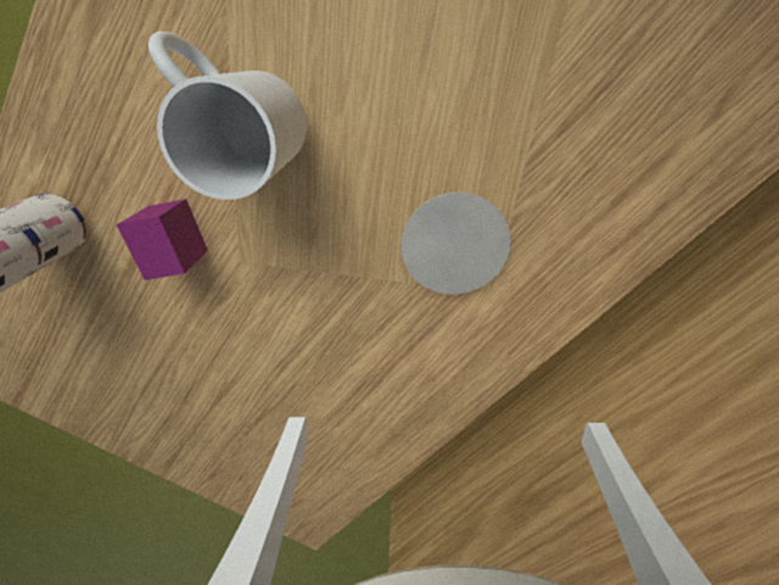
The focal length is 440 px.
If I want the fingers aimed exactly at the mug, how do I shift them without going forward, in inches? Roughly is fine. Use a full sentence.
In the plane normal to the approach direction, the tool must move to align with the mug by 6 inches left and 3 inches up.
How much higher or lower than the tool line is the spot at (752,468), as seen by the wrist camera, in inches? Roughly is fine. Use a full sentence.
Measured in the wrist cam image, the spot at (752,468)'s vertical distance from the end effector's aim line is 8 inches down.
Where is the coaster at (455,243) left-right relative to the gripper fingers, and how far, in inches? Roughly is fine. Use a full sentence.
The horizontal offset in the image from the tool tip to the coaster is 1 inch right.
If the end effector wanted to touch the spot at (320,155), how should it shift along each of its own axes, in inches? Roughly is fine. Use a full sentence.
Relative to the jaws and in their own frame, the spot at (320,155) is 4 inches left, 2 inches up and 10 inches forward.
